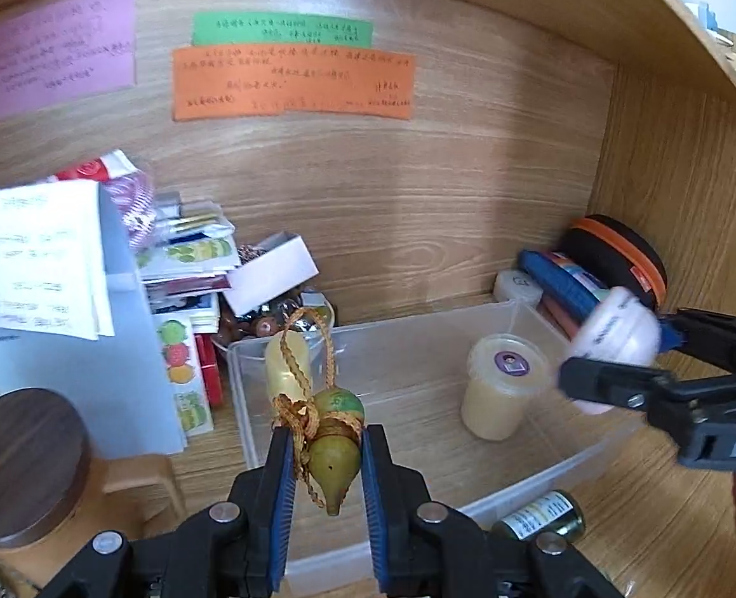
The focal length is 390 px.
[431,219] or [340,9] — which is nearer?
[340,9]

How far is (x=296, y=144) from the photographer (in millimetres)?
314

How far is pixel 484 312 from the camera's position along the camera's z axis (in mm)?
326

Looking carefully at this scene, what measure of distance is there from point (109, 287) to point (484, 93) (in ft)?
1.243

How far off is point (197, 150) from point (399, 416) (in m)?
0.274

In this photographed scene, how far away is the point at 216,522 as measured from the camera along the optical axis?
0.213ft

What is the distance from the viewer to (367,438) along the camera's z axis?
109 millimetres

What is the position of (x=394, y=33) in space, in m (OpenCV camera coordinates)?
(0.029, -0.236, 0.288)

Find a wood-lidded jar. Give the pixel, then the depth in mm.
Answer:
(13, 470), 101 mm

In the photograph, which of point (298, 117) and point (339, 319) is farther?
point (339, 319)

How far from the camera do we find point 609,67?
0.387 meters

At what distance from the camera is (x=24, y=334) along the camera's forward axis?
16.5cm

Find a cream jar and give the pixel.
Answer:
(502, 387)

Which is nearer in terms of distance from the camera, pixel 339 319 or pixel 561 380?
pixel 561 380

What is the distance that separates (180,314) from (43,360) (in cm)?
9.8

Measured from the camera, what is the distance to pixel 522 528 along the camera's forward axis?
0.619 feet

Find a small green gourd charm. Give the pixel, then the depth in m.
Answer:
(334, 459), 0.106 m

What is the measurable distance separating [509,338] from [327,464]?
0.234m

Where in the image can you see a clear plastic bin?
(573, 463)

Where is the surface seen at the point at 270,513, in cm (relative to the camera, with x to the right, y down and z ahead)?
(-2.0, 4.5, 7.2)

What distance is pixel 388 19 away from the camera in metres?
0.279
